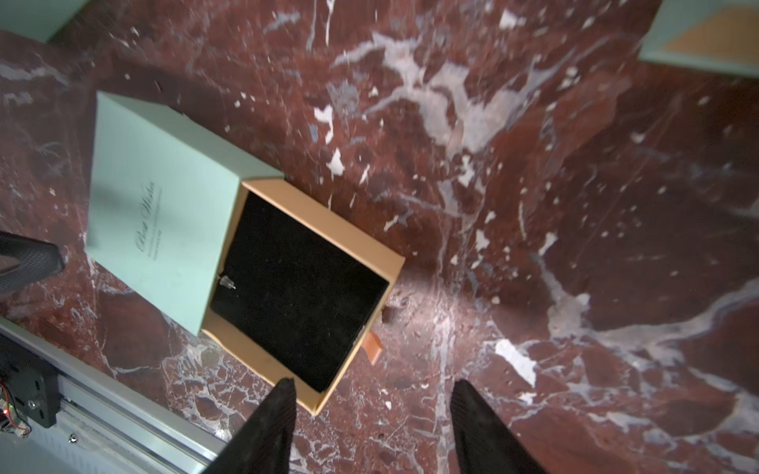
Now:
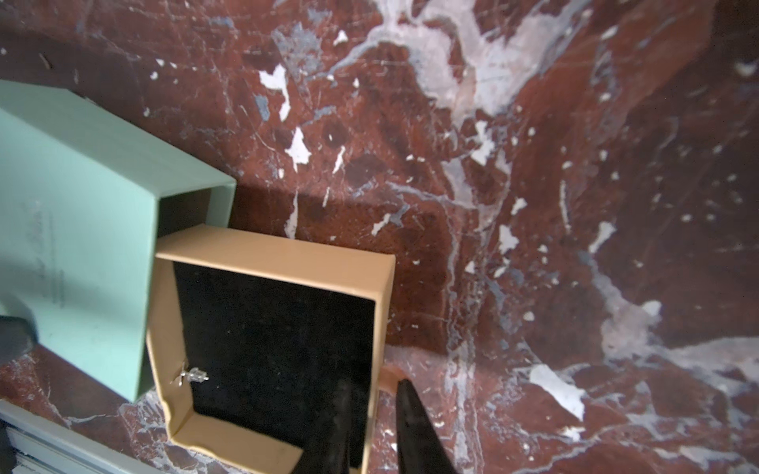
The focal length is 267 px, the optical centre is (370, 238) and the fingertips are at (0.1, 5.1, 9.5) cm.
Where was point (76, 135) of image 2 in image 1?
[182, 134]
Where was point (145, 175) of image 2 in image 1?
[231, 164]
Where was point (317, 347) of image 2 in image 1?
[327, 297]
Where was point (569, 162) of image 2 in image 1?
[525, 188]
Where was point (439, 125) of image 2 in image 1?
[437, 156]
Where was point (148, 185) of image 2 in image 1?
[234, 170]
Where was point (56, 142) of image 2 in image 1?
[169, 135]
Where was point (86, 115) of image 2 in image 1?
[185, 124]
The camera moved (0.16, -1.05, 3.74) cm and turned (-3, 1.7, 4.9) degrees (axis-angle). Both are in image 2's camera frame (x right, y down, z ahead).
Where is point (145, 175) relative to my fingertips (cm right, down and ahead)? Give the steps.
Same point in image 1: (231, 164)
Lens distortion: small
Without the rotation = (231, 164) rotated by (3, -1.7, -4.9) degrees = (212, 160)
Parallax in x = 212 − 145 = 67 px
Pixels from centre = 212 − 370 = -158 px
Depth = (focal length × move right − pixels from centre × move ahead) ÷ parallax = (267 × 0.16 − (-158) × 3.74) ÷ 67 = (42.72 − (-590.92)) ÷ 67 = 633.64 ÷ 67 = 9.5 cm
Right of the camera = (x − centre x) × depth ÷ focal length = (145 − 370) × 9.5 ÷ 267 = -8.0 cm
Down from the camera = (y − centre y) × depth ÷ focal length = (175 − 238) × 9.5 ÷ 267 = -2.2 cm
From the fingertips = (right, down, depth) − fingertips = (-8.0, -2.2, 9.5) − (0.1, 5.1, 9.5) = (-8.1, -7.3, 0.0) cm
Between the fingers? no
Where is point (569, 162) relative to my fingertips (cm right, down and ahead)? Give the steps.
Same point in image 1: (525, 188)
Lens distortion: small
Without the rotation = (525, 188) rotated by (3, -1.7, -4.9) degrees = (511, 162)
Parallax in x = 511 − 569 = -58 px
Pixels from centre = 511 − 370 = 141 px
Depth = (focal length × move right − pixels from centre × move ahead) ÷ parallax = (267 × 0.16 − 141 × 3.74) ÷ (-58) = (42.72 − 527.34) ÷ (-58) = -484.62 ÷ (-58) = 8.4 cm
Right of the camera ≈ 6.2 cm
Down from the camera ≈ -2.2 cm
From the fingertips = (right, down, depth) − fingertips = (6.2, -2.2, 8.4) − (0.1, 5.1, 9.5) = (6.1, -7.3, -1.1) cm
Between the fingers? no
